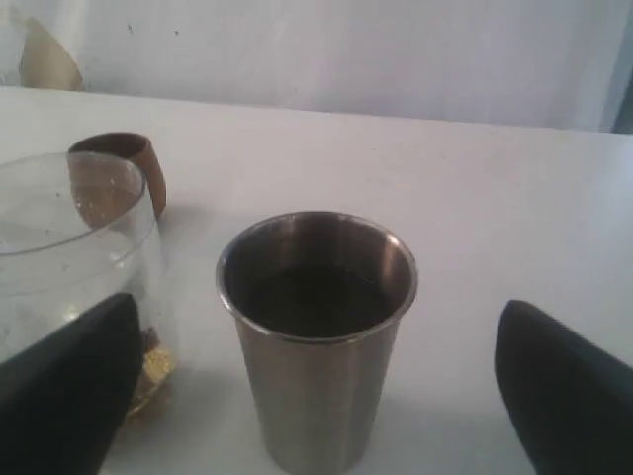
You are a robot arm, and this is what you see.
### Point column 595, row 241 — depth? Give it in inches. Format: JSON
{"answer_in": 17.2}

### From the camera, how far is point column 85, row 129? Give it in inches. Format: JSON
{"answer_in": 25.3}

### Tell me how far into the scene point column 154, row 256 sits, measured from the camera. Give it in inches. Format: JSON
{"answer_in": 9.2}

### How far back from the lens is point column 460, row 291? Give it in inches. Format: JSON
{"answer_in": 15.0}

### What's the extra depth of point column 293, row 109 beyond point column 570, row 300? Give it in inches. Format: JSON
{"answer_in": 14.2}

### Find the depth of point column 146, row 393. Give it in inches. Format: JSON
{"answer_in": 10.2}

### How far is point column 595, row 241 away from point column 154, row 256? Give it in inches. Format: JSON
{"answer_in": 15.1}

